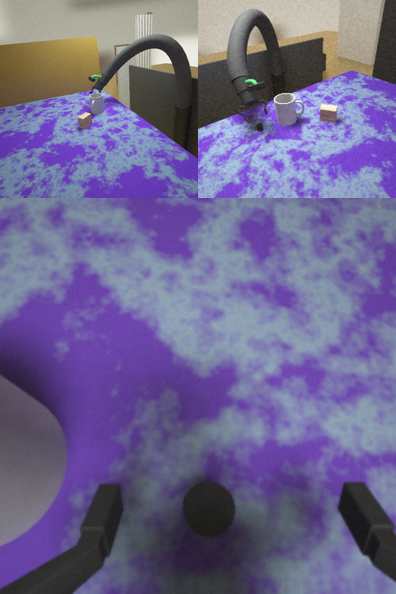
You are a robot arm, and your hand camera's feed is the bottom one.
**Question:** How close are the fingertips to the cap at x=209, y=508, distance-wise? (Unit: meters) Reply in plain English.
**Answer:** The gap between the jaw tips and the cap at x=209, y=508 is about 0.042 m.

